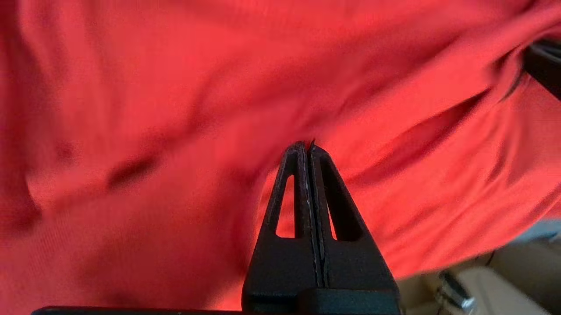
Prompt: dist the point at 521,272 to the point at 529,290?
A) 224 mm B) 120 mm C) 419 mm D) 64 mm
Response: D) 64 mm

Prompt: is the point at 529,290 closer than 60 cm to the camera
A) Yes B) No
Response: B) No

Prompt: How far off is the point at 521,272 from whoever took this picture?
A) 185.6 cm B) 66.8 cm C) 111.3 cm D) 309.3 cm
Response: C) 111.3 cm

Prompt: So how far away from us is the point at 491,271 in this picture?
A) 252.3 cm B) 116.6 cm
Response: B) 116.6 cm

